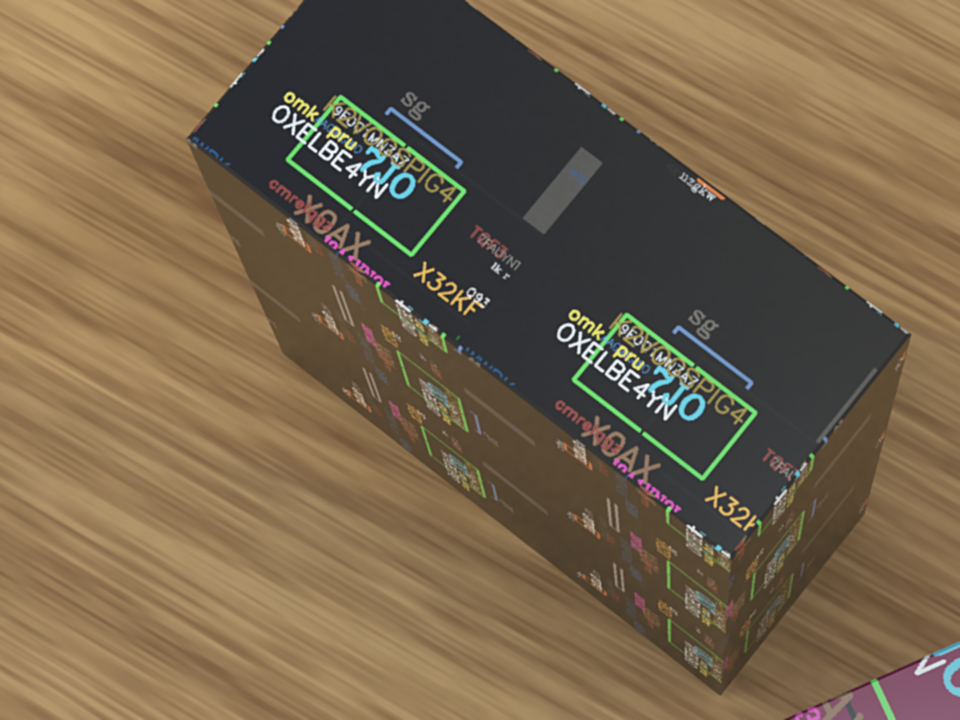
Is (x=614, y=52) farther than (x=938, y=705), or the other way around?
(x=614, y=52)

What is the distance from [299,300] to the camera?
86.3 cm

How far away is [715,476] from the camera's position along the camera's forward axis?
2.467 feet

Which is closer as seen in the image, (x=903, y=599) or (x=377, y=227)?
(x=377, y=227)

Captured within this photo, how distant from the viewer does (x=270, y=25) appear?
992 mm

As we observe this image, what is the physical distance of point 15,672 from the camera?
0.952 metres

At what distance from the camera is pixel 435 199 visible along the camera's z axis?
77.0 centimetres

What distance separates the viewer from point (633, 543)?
32.33 inches

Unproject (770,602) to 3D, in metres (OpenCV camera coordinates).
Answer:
(0.073, 0.061, 0.886)

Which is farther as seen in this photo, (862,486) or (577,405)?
(862,486)

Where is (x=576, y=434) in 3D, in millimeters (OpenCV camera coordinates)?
(21, 16, 756)

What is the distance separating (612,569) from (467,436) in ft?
0.174

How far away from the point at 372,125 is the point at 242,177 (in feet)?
0.100

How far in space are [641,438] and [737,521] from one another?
0.089ft

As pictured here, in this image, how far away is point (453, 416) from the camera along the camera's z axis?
2.784 ft

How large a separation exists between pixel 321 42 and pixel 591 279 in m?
0.080

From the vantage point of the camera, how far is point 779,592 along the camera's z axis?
88.9cm
